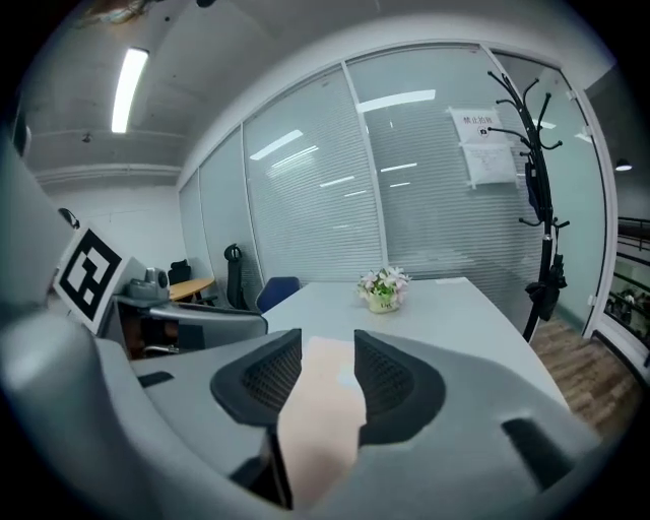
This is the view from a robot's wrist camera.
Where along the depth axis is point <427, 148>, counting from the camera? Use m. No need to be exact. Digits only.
0.63
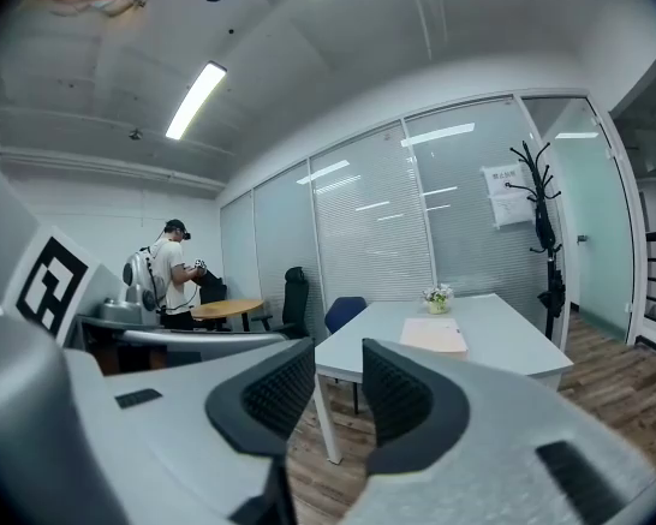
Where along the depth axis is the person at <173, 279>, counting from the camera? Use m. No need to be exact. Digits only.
1.28
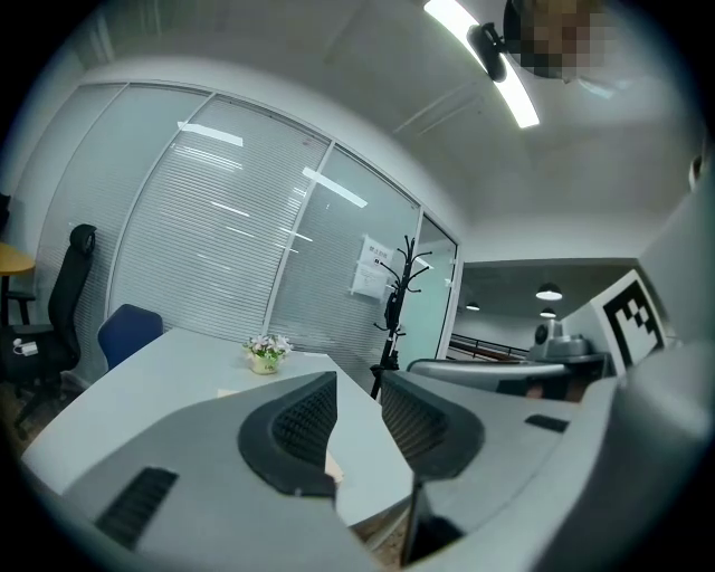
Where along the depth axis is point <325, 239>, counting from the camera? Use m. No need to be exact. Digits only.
1.13
